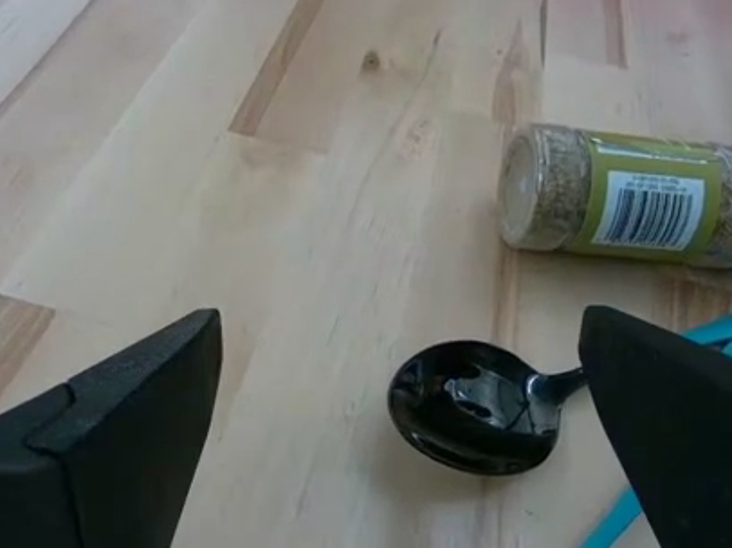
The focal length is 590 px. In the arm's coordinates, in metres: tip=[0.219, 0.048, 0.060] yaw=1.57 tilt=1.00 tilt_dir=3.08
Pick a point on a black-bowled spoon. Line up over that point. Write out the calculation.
Black-bowled spoon: pixel (476, 408)
Going straight down, the gripper lands at: (361, 453)
Offset right in the image ≈ 0.029 m
Offset up in the image ≈ 0.005 m
Image right, in the arm's axes = (cos(yaw), sin(yaw)) = (cos(1.57), sin(1.57)) = (0.001, 1.000)
Image up, in the arm's axes = (-sin(yaw), cos(yaw)) = (-1.000, 0.001)
Move = offset right × image right + offset up × image up = 0.029 × (0.001, 1.000) + 0.005 × (-1.000, 0.001) = (-0.005, 0.029) m
Goal = tip + move = (0.219, 0.048) + (-0.005, 0.029) = (0.214, 0.077) m
Length of the move = √((-0.005)² + 0.029²) = 0.029 m
Lined up before the move (within 0.02 m)? 0.029 ≥ 0.02, so no
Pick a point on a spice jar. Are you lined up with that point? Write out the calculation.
Spice jar: pixel (662, 195)
Going straight down, the gripper lands at: (361, 453)
Offset right in the image ≈ 0.097 m
Offset up in the image ≈ 0.073 m
Image right, in the arm's axes = (cos(yaw), sin(yaw)) = (cos(1.57), sin(1.57)) = (0.001, 1.000)
Image up, in the arm's axes = (-sin(yaw), cos(yaw)) = (-1.000, 0.001)
Move = offset right × image right + offset up × image up = 0.097 × (0.001, 1.000) + 0.073 × (-1.000, 0.001) = (-0.073, 0.097) m
Goal = tip + move = (0.219, 0.048) + (-0.073, 0.097) = (0.146, 0.145) m
Length of the move = √((-0.073)² + 0.097²) = 0.121 m
Lined up (within 0.02 m)? 0.121 ≥ 0.02, so no
